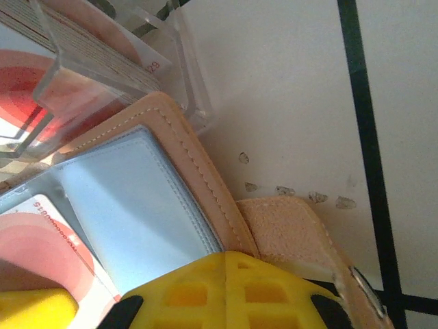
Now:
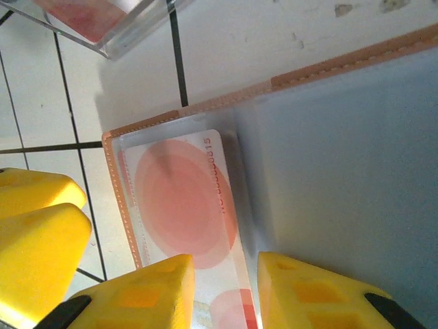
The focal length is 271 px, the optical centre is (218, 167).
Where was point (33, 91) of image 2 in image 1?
hidden
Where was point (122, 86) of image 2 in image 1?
hidden
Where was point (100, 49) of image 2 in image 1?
hidden
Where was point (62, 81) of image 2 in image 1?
hidden
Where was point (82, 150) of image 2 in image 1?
hidden
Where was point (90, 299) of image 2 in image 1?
on the gripper
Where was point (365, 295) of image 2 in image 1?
on the gripper
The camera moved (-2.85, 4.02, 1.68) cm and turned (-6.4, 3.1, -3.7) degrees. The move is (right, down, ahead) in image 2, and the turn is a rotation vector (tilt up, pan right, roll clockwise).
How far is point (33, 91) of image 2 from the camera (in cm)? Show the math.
Match in image 1: hidden, so can't triangulate
Estimated depth ≈ 20.0 cm
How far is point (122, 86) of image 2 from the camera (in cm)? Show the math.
Match in image 1: hidden, so can't triangulate
Estimated depth ≈ 13.6 cm
